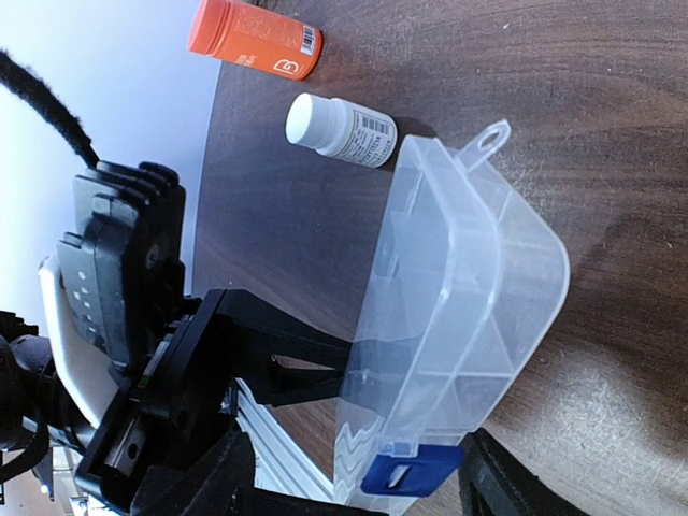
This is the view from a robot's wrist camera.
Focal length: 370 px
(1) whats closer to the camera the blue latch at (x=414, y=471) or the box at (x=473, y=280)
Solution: The box
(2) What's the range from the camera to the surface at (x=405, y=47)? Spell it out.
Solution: Twenty centimetres
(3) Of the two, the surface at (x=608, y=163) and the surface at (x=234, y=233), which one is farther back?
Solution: The surface at (x=234, y=233)
